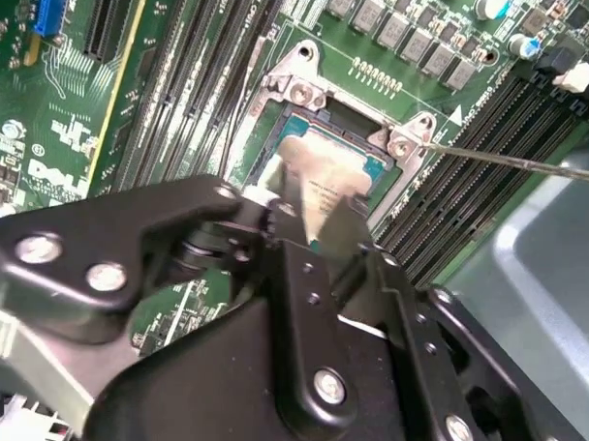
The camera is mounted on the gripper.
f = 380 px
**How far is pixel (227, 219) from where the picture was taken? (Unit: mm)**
Approx. 104 millimeters

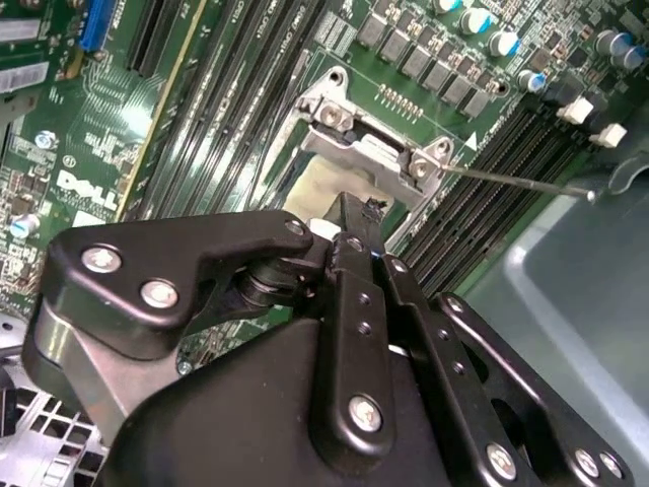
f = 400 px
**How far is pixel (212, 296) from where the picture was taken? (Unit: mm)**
Approx. 96 millimeters

